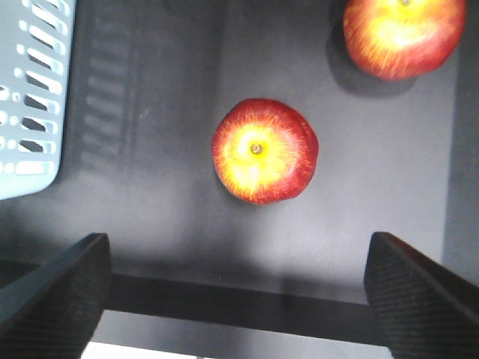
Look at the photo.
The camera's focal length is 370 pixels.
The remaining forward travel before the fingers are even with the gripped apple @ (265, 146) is 12 centimetres.
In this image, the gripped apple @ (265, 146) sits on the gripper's right.
